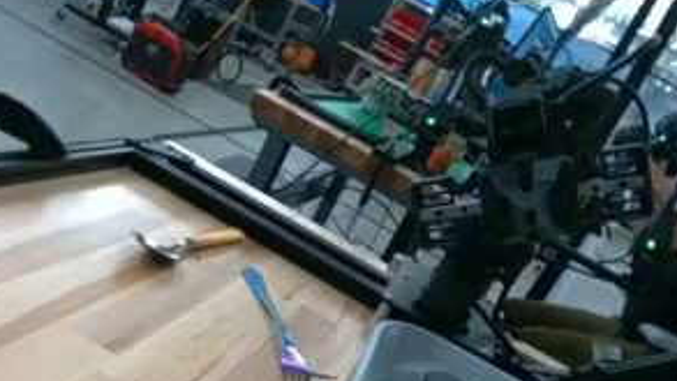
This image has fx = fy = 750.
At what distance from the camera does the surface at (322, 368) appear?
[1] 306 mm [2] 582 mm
2
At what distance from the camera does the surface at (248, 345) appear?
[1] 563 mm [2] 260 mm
1
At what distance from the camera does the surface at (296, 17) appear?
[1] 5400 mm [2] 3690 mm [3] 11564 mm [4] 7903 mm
1
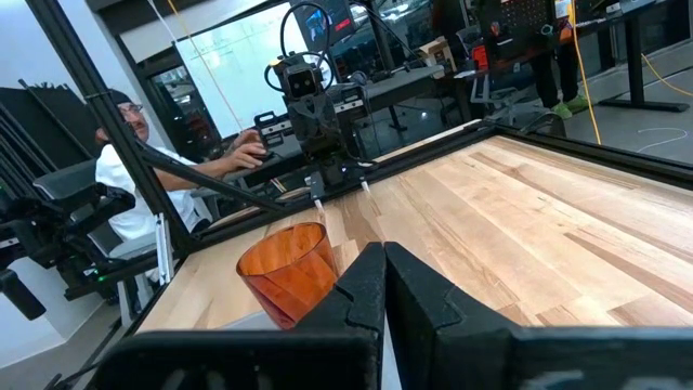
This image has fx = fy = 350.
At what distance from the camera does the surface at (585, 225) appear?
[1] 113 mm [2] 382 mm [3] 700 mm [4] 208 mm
2
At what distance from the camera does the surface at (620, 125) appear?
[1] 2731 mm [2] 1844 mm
1
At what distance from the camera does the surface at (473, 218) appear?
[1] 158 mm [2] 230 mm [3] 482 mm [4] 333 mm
3
